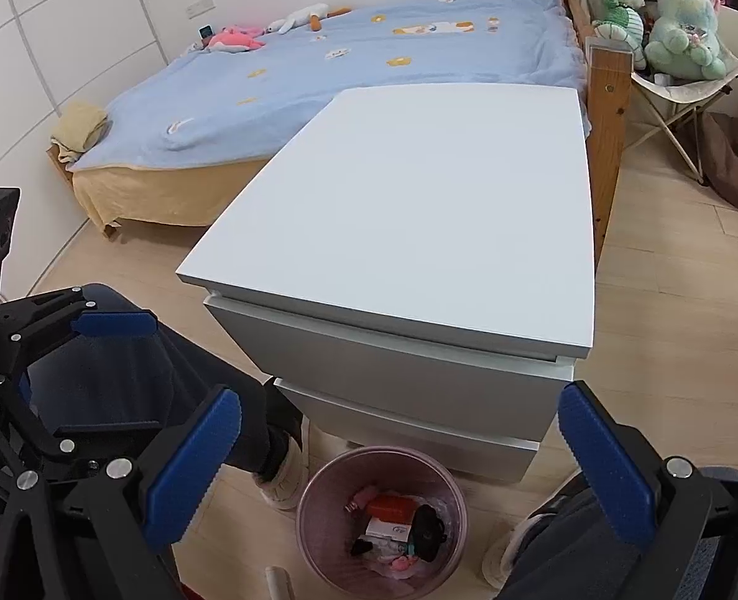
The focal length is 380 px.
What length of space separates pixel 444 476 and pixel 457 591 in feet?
0.881

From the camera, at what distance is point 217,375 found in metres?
0.485

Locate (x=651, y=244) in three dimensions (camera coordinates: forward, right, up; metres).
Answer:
(0.774, 0.716, 0.135)

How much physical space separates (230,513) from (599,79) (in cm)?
95.9

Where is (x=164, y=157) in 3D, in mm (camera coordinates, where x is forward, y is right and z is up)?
(846, -541, 360)

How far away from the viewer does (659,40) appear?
26.03 inches

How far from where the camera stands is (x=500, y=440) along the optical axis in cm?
37.3

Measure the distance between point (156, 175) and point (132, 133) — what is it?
0.828ft

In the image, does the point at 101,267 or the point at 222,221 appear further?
the point at 101,267

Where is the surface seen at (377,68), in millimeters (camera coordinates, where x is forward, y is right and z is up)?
(796, 13, 551)

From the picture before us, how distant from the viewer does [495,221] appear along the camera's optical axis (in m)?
0.271

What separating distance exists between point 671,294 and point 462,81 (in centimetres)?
66.4

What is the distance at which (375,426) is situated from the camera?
47.9 centimetres

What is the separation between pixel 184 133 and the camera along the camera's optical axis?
808mm

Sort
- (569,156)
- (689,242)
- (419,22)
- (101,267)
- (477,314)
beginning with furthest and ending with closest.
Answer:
(101,267) → (419,22) → (689,242) → (569,156) → (477,314)

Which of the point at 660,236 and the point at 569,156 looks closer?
the point at 569,156

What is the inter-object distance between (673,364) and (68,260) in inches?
95.59

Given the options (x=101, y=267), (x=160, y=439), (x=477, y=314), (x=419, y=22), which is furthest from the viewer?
(x=101, y=267)

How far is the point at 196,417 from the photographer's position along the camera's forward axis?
0.298 ft

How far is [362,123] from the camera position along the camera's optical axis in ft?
1.412

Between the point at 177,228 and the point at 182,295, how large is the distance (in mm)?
403

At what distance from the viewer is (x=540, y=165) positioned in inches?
11.83
